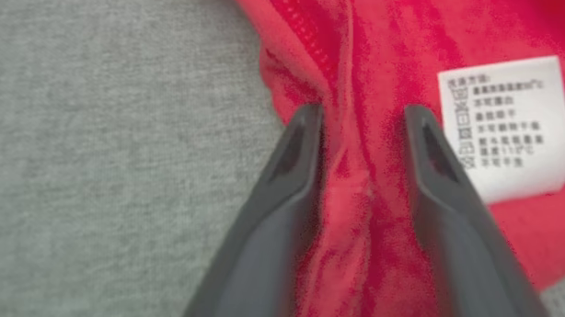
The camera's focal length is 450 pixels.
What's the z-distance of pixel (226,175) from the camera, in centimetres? Roughly 11.0cm from the viewpoint.
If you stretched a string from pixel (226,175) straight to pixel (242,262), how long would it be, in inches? Around 1.6in, point to point.
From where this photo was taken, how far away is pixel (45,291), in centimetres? It's 10.4cm away.
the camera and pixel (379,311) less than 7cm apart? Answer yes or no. no
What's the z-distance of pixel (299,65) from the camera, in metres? Roughly 0.111m from the viewpoint.
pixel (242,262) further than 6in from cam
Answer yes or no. no
